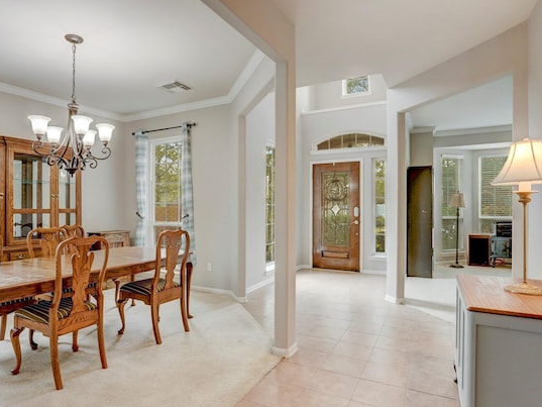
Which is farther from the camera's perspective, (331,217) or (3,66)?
(331,217)

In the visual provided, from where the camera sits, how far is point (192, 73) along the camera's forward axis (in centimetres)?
403

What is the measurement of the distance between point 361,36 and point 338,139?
3.83 m

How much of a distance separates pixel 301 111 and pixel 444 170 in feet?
11.9

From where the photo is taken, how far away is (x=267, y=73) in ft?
11.3

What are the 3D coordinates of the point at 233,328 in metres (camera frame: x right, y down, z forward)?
(-0.39, 1.29, 3.52)

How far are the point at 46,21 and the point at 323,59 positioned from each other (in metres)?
2.59

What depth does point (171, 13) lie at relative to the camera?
276cm

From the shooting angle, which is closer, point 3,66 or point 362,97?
point 3,66

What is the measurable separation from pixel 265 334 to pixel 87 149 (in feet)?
8.49

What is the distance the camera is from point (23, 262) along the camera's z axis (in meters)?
3.07

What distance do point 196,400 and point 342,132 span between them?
5751 millimetres

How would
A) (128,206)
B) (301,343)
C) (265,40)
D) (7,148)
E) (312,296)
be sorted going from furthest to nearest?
(128,206)
(312,296)
(7,148)
(301,343)
(265,40)

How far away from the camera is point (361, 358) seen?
113 inches

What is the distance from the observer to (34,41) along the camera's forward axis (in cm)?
313

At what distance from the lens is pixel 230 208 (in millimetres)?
4917

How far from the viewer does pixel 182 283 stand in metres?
3.58

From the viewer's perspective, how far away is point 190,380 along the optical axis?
2.45 meters

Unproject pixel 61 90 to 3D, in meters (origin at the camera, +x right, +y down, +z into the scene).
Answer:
(-2.83, -1.52, 4.50)

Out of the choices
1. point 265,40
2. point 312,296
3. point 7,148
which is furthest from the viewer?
point 312,296

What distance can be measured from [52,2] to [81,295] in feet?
7.32

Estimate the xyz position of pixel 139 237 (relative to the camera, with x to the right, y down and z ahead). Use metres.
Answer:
(-2.21, 0.58, 5.67)

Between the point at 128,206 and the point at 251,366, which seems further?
the point at 128,206
